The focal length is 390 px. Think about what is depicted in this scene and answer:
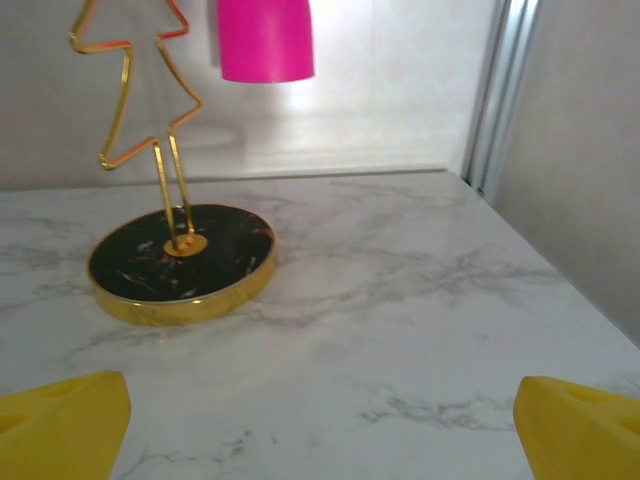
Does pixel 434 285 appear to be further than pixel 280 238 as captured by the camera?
No

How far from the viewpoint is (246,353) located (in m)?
0.27

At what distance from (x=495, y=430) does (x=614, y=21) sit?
1.143ft

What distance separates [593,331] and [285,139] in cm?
37.7

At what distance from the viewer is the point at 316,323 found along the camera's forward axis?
0.29m

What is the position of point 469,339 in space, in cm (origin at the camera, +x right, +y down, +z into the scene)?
(10.6, 6.8, 27.7)

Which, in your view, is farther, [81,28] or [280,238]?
[280,238]

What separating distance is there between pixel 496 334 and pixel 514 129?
0.31 metres

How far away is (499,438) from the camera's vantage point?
0.707 feet

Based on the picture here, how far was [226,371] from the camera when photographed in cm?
25.2

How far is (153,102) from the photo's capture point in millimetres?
450

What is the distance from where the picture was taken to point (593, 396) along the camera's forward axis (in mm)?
78

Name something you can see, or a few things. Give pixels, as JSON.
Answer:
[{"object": "pink glass", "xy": [265, 40]}]

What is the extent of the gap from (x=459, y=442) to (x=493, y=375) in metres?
0.06

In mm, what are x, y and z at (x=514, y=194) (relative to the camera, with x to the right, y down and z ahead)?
(244, -61, 491)

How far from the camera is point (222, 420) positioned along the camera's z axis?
22.3 centimetres

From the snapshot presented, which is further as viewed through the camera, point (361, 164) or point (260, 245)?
point (361, 164)

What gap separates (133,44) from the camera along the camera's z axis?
415 mm
